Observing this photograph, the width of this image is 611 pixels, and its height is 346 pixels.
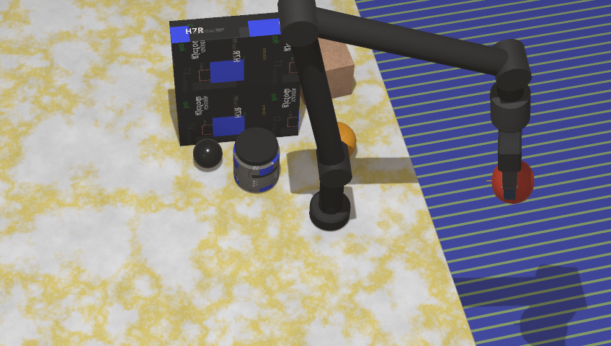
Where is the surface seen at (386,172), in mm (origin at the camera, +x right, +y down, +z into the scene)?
(156, -1, 2421)

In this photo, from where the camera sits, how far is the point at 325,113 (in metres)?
2.067

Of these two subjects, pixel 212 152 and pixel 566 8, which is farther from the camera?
pixel 566 8

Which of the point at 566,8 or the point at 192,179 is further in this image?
the point at 566,8

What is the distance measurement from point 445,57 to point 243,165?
0.503 metres

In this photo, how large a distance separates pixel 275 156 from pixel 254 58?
0.626ft

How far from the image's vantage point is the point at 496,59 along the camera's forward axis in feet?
6.621

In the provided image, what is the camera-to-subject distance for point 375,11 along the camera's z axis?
3641mm

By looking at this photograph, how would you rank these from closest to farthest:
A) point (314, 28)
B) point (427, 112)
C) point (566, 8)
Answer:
point (314, 28)
point (427, 112)
point (566, 8)

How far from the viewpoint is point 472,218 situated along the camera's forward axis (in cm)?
324.3

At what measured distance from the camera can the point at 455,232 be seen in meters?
3.217

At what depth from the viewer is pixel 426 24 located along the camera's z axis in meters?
3.619

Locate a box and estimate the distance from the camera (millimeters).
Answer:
[233, 78], 2291 millimeters

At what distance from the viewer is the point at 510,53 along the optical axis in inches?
80.03

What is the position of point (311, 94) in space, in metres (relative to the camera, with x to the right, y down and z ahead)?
(0.010, -0.126, 2.021)

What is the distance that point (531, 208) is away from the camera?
10.718 feet

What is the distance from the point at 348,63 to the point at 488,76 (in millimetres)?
1149

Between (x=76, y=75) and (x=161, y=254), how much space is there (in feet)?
1.510
